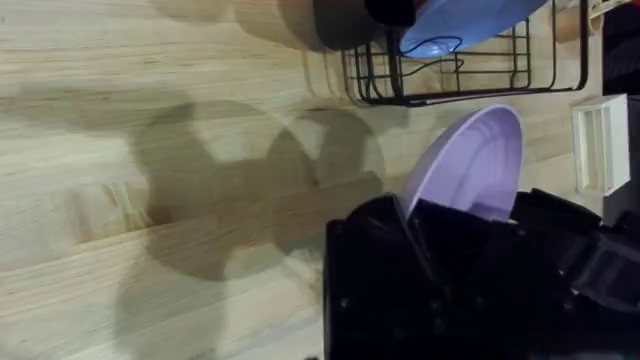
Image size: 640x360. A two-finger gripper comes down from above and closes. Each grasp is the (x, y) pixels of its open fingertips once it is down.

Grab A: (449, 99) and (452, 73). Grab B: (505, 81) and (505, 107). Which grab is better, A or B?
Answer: B

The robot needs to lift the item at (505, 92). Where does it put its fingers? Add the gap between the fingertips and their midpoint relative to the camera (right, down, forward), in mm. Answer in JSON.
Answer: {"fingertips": [[505, 84], [505, 105]], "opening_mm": 28, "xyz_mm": [263, -124, 508]}

